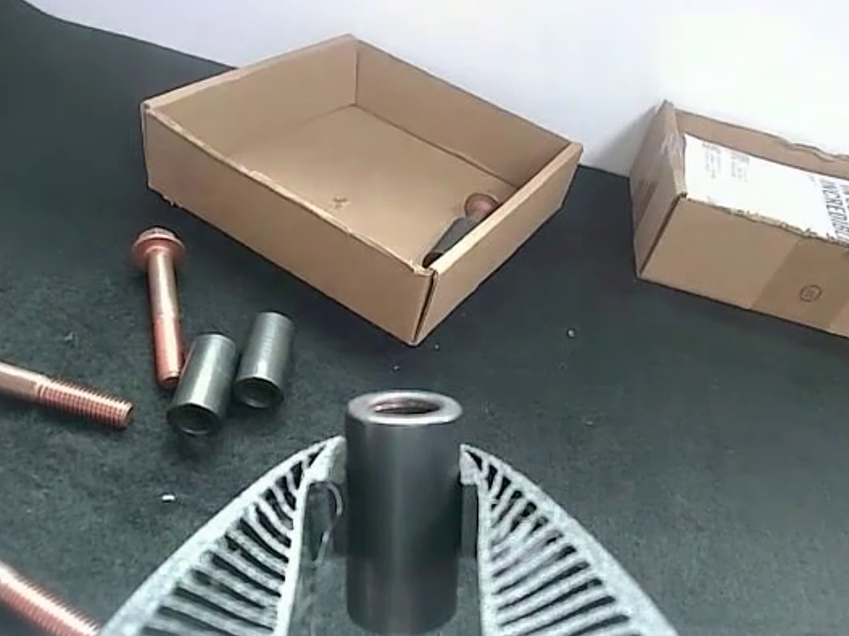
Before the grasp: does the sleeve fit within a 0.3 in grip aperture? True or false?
false

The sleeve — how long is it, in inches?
Best guess, 1.6 in.

